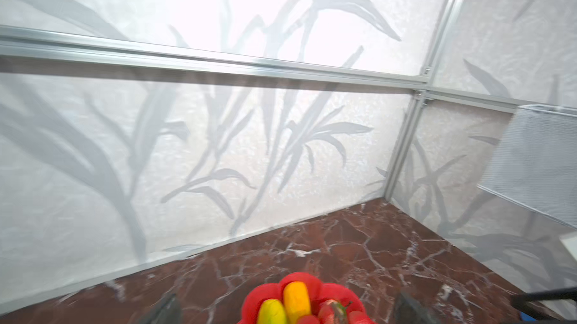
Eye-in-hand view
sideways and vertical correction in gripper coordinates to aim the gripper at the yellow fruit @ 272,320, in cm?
2.1 cm left; 25.3 cm down.
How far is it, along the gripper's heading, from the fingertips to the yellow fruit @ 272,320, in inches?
6.1 in.
